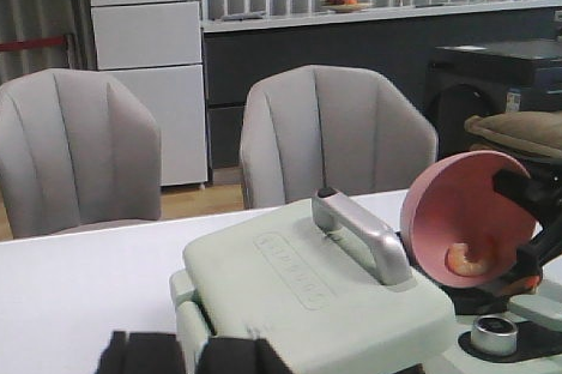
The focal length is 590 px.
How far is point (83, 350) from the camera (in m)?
0.625
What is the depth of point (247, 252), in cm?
55.6
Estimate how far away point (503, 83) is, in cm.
201.0
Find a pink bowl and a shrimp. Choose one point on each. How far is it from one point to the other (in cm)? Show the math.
Pink bowl: at (452, 205), depth ≈ 56.5 cm
Shrimp: at (460, 264), depth ≈ 55.8 cm
Gap across the image ≈ 5.6 cm
Depth gap = 56.5 - 55.8 = 0.7 cm
Distance = √(gap across the image² + depth gap²) = √(5.6² + 0.7²) = 5.6 cm
